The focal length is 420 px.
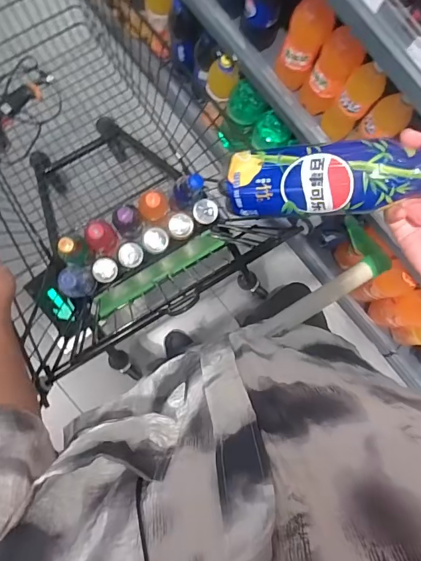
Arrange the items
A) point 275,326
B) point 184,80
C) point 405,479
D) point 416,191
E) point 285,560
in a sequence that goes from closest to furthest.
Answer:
point 285,560 < point 405,479 < point 416,191 < point 275,326 < point 184,80

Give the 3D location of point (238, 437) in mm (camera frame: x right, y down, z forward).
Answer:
(19, 106, 276)

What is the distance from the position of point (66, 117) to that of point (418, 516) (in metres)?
1.09

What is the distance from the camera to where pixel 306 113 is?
3.156ft

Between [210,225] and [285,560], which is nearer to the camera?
[285,560]

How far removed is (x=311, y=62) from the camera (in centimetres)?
87.8

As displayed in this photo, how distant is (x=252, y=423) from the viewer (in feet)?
0.92

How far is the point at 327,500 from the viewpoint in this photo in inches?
8.41

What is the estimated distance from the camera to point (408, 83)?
2.187 feet

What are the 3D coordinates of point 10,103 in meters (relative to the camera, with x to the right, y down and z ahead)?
(-0.463, -0.409, 0.994)

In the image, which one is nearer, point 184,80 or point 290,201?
point 290,201

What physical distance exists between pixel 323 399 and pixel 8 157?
0.99m

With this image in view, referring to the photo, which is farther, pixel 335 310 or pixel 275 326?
pixel 335 310

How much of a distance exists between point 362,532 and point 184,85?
1386 millimetres

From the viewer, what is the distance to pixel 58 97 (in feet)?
3.40

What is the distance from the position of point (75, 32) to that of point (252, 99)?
0.46 metres

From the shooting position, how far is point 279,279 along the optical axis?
1.45 m

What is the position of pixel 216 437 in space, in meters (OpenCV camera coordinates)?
(0.004, 0.110, 0.288)

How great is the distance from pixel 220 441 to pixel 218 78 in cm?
109.5

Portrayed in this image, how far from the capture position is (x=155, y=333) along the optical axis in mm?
1436

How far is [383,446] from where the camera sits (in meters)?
0.24

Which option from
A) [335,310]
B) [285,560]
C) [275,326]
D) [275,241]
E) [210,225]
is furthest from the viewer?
[335,310]

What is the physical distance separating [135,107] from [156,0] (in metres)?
0.41
